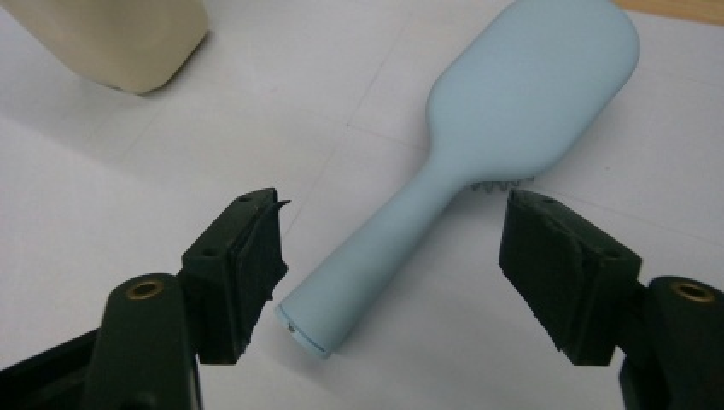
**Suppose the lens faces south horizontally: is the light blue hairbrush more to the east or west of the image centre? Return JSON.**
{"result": "west"}

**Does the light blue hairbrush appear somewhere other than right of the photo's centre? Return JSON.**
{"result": "no"}

